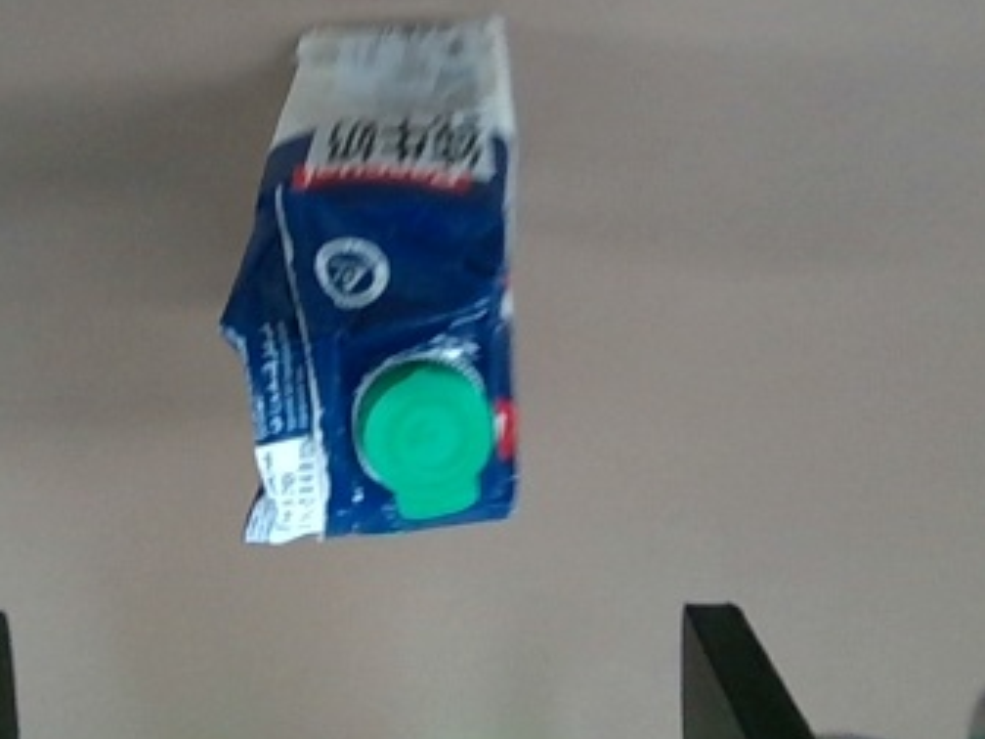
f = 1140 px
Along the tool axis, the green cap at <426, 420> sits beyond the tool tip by 3.9 inches.
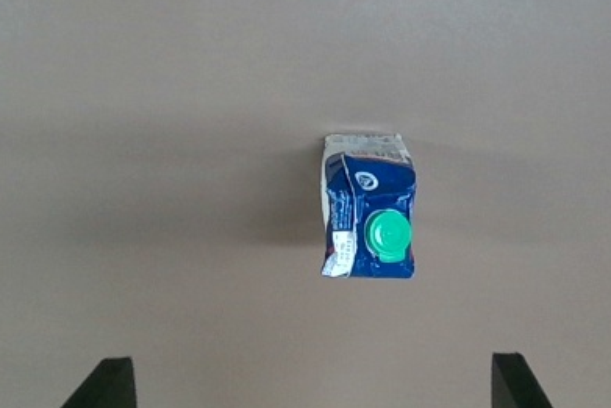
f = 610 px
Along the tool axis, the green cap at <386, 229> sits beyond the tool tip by 9.9 inches.
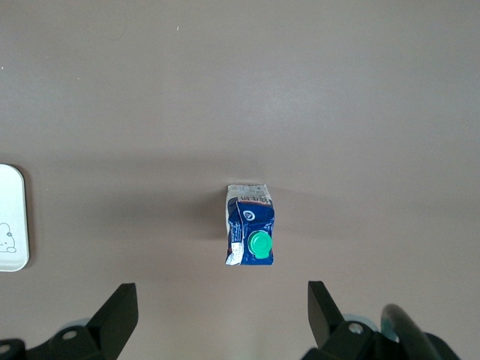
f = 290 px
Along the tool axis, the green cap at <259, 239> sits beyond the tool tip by 8.6 inches.
